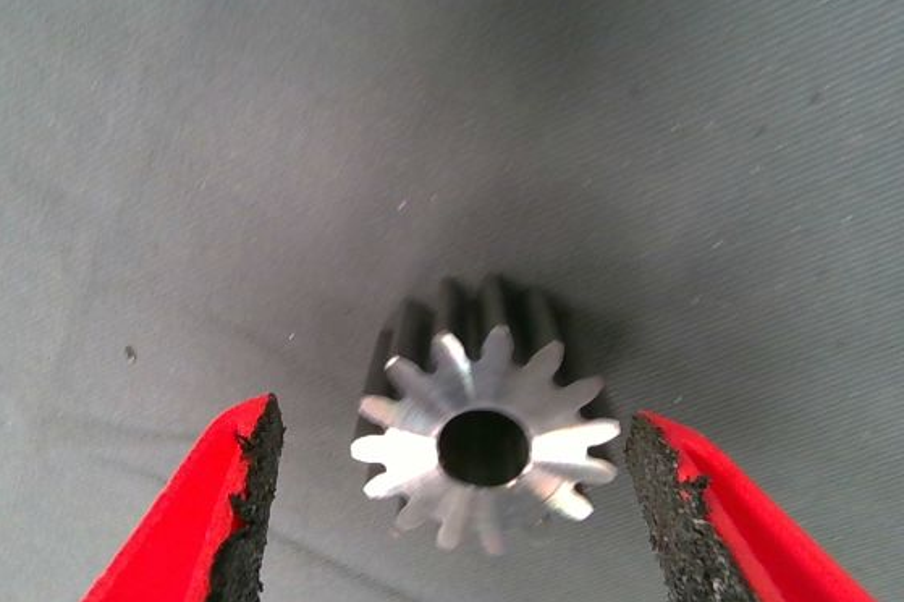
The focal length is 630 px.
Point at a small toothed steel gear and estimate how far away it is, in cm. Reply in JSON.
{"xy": [481, 442], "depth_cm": 10.2}
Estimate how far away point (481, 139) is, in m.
0.11
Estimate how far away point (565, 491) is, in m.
0.10
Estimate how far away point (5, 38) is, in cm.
10.7
